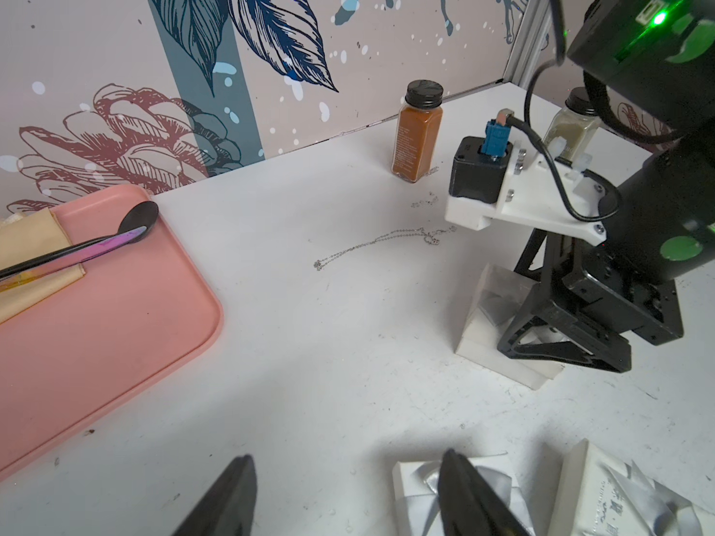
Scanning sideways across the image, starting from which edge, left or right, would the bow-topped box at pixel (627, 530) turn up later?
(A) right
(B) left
B

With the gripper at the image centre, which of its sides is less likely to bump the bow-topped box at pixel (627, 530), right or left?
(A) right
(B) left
B

